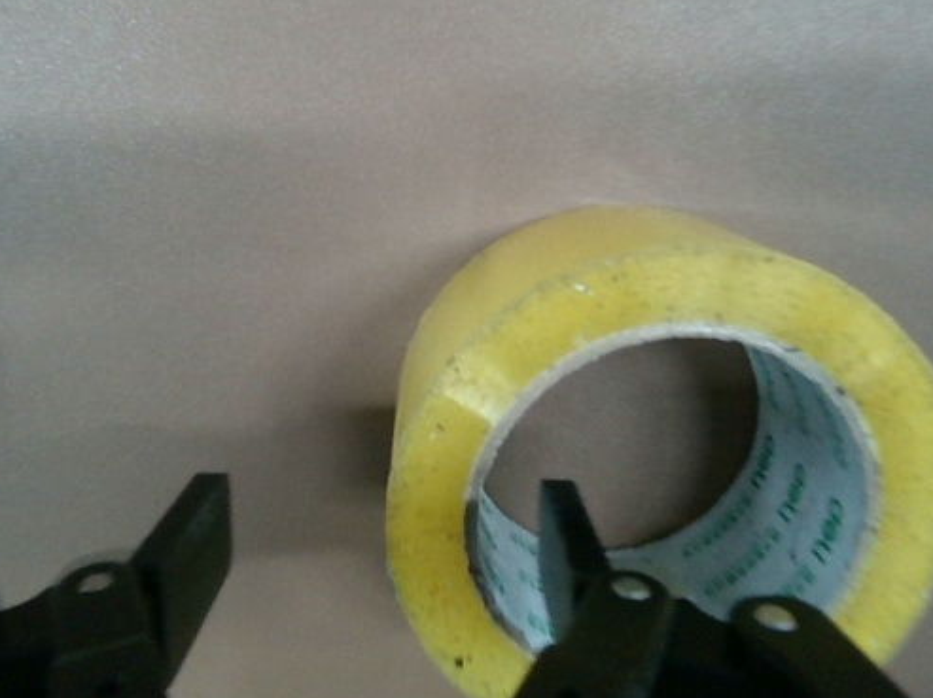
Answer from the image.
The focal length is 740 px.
- In the gripper's camera frame: up or down to point at the tape?
A) up B) down
- A
- What is the lateral distance, with direction, from the gripper tips to the tape?
A) left 9.1 cm B) right 9.1 cm
- B
- what depth is the tape at
A) 9.7 cm B) 6.5 cm C) 21.4 cm D) 14.4 cm
- D
